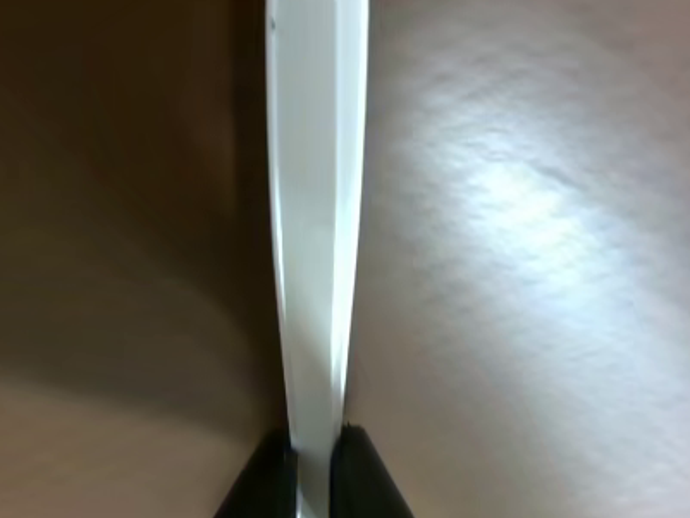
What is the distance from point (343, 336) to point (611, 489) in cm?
7.8

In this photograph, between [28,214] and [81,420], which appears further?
[81,420]

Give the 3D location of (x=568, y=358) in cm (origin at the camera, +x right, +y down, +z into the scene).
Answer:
(3.6, 1.6, 9.3)

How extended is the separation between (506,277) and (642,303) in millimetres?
24

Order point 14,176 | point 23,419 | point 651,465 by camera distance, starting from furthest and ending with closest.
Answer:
point 651,465
point 23,419
point 14,176

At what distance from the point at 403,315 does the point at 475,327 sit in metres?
0.01

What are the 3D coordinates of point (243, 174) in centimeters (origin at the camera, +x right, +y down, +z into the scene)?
(-1.2, -1.0, 6.5)

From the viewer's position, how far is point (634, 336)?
0.09m

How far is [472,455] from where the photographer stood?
0.11 metres

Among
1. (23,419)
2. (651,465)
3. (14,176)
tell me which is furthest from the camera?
(651,465)

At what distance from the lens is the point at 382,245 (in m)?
0.07

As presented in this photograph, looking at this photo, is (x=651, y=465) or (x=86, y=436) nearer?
(x=86, y=436)

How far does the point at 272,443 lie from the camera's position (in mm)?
82

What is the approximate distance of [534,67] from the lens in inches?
2.48

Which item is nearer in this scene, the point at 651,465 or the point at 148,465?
the point at 148,465

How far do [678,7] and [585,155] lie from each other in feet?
0.06

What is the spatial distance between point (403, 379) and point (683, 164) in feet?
0.16

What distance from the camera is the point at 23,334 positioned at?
2.92 inches

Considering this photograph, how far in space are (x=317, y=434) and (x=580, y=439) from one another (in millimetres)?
51

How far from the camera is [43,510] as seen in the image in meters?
0.10

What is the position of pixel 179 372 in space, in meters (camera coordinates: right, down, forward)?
(-0.025, 0.017, 0.083)

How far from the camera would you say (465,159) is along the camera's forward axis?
68mm

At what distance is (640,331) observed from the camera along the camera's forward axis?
3.61 inches
